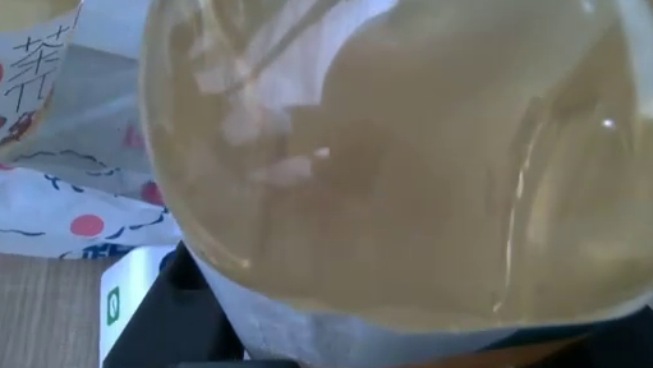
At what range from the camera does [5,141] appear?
0.757 feet

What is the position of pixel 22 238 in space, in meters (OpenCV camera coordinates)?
(-0.149, 0.027, 0.204)

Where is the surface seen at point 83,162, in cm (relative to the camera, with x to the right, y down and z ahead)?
(-16.5, -1.4, 28.2)

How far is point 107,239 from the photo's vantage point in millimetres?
220

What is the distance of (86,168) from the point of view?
0.918 feet

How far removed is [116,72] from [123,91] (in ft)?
0.057

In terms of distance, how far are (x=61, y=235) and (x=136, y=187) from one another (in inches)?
3.36

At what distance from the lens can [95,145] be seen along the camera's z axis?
0.962 ft

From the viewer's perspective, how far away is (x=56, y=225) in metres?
0.201

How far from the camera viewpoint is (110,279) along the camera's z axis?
0.237 meters

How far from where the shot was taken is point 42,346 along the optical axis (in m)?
0.216

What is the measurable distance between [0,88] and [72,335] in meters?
0.132

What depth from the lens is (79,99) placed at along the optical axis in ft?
0.988

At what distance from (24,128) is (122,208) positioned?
0.088m

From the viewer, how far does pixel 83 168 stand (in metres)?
0.279

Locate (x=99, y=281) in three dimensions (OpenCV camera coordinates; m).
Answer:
(-0.135, 0.058, 0.246)
